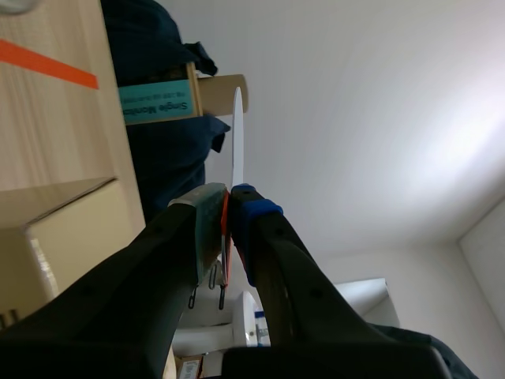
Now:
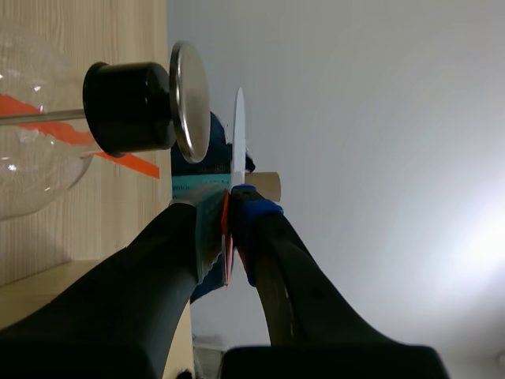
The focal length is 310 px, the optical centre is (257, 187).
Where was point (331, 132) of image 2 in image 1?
[304, 26]
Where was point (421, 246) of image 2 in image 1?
[397, 148]
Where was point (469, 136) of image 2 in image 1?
[455, 24]
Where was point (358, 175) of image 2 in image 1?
[334, 76]
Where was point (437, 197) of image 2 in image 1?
[416, 95]
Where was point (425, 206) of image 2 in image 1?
[403, 106]
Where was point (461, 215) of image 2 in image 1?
[438, 113]
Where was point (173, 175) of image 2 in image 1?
[120, 86]
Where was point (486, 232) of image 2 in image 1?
[460, 129]
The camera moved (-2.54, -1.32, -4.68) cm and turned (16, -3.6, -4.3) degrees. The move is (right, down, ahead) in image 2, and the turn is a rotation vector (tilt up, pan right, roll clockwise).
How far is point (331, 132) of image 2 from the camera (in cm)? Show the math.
In image 1: (304, 26)
Lens distortion: small
Without the rotation = (304, 26) rotated by (-16, 3.6, 4.3) degrees = (327, 127)
Disparity in y = 127 - 132 = -5 px, too small to triangulate
Estimated depth: about 113.4 cm
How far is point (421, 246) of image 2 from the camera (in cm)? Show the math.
In image 1: (397, 148)
Lens distortion: small
Without the rotation = (397, 148) rotated by (-16, 3.6, 4.3) degrees = (422, 247)
Disparity in x = 422 - 421 = 1 px, too small to triangulate
Estimated depth: about 151.6 cm
